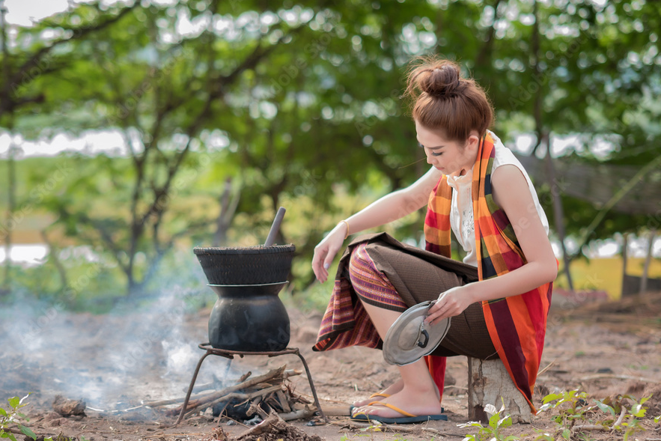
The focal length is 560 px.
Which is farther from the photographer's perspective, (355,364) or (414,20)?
(414,20)

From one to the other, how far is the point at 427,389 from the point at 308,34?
5.63m

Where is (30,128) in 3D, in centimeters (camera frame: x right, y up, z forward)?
(-399, 123, 760)

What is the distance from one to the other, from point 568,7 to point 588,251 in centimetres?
302

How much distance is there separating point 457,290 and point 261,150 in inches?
240

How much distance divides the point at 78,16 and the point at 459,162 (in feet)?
19.9

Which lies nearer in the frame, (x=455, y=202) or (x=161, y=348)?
(x=455, y=202)

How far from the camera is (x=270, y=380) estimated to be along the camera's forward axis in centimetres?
276

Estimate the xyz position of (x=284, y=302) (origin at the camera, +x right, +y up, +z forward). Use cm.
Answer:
(-44, -80, 552)

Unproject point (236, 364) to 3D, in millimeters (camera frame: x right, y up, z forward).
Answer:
(-638, -982, 3888)

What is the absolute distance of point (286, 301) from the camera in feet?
18.5

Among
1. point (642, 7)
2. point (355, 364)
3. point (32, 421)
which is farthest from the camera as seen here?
point (642, 7)

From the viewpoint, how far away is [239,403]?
107 inches

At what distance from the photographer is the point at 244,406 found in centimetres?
271

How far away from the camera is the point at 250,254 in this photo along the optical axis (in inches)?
102

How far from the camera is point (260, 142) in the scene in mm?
7937

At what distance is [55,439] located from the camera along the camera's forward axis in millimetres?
2239

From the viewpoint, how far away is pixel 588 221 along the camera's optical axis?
704 cm

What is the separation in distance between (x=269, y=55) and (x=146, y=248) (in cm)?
305

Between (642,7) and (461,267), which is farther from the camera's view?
(642,7)

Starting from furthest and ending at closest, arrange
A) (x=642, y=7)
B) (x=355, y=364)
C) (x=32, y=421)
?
(x=642, y=7), (x=355, y=364), (x=32, y=421)

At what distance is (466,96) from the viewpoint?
7.54 feet

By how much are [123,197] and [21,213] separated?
4.08 ft
